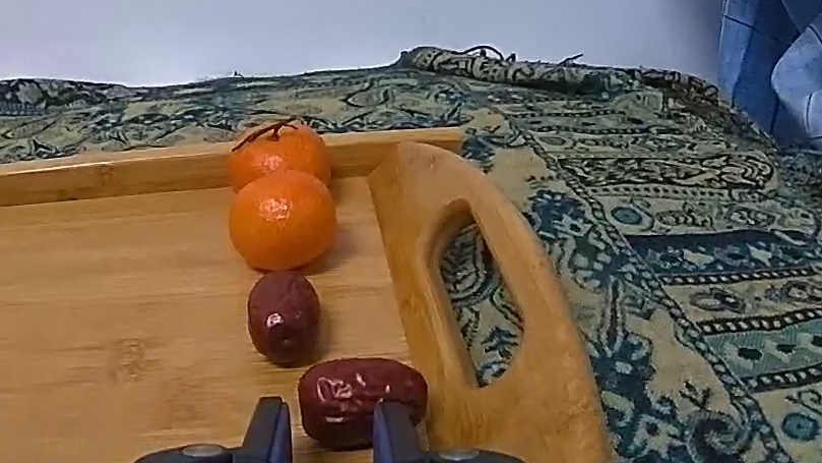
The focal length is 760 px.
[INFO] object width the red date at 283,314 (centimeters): 2
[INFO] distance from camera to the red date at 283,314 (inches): 8
